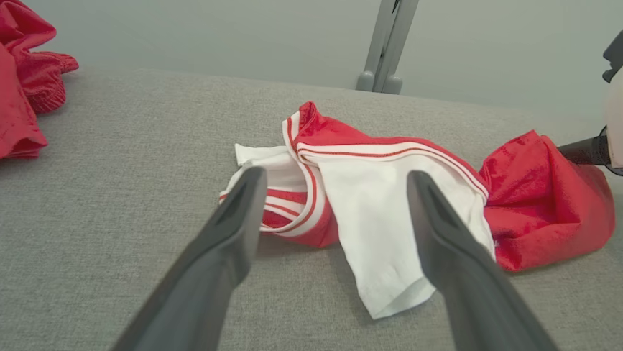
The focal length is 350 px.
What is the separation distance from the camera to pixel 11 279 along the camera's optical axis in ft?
0.658

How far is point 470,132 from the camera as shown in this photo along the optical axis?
1.323ft

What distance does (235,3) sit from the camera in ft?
2.290

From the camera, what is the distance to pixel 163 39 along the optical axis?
0.735 metres

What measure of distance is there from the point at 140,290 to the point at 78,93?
0.805 feet

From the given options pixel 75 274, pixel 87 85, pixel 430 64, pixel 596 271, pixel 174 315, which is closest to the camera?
pixel 174 315

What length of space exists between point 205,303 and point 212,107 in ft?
1.039

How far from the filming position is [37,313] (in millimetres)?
190

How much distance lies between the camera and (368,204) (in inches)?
9.16

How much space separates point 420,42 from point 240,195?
2.626 feet

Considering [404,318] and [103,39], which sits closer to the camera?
[404,318]

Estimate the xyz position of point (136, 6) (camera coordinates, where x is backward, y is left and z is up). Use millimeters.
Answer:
(-687, 347, 336)

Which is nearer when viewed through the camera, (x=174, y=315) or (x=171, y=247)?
(x=174, y=315)

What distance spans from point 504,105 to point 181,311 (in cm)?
100.4

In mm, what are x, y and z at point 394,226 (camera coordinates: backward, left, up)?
(-228, -54, -33)

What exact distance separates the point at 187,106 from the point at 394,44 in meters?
0.580

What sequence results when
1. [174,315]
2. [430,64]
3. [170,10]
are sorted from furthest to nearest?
1. [430,64]
2. [170,10]
3. [174,315]

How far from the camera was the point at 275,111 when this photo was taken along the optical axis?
1.221ft

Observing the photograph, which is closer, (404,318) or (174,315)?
(174,315)

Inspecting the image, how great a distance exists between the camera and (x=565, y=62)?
818 millimetres

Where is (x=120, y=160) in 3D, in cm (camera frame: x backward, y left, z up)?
(-28.0, 15.0, 1.2)

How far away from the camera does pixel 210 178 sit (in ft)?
0.914

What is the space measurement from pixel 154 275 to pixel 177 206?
54 mm
